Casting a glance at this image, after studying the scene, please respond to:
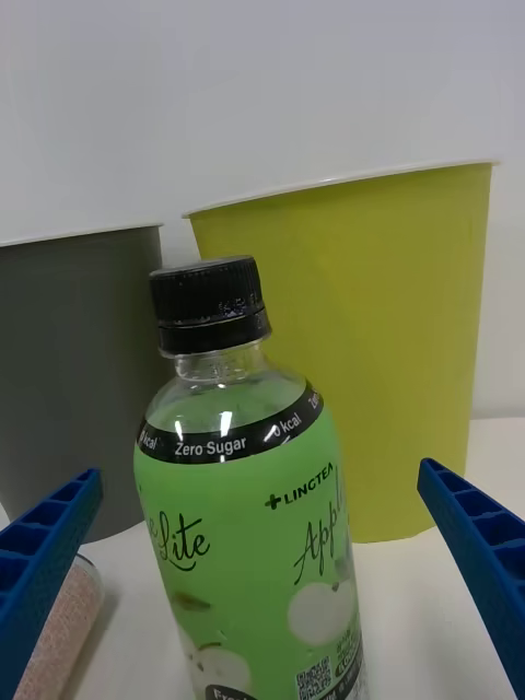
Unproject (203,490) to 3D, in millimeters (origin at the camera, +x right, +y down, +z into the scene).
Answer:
(-14, 34, 104)

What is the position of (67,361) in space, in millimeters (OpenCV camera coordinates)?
(-129, 7, 284)

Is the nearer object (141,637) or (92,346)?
(141,637)

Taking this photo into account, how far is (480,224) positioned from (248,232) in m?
0.132

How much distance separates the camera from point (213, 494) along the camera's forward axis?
0.339ft

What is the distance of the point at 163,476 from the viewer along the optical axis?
0.108m

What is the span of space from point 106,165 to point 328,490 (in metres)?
0.396

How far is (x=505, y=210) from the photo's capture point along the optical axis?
36.0 centimetres

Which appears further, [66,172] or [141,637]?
[66,172]

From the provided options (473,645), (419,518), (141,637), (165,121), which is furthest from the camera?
(165,121)

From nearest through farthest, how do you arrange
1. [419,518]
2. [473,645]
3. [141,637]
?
[473,645] → [141,637] → [419,518]

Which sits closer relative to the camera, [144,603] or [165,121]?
[144,603]

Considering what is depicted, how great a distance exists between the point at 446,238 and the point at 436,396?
0.307ft

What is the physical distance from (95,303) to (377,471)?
212mm

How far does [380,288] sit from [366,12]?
258mm

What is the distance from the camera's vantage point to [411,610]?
0.235 meters

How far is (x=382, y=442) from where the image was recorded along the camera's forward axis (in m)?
0.259

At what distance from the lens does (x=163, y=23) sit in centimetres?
36.0

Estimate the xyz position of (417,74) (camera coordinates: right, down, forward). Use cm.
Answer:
(12.5, -22.1, 33.9)

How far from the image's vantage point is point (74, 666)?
0.768 feet

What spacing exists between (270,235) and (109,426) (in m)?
0.186

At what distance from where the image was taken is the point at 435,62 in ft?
1.098

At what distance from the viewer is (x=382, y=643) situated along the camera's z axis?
22.0 centimetres
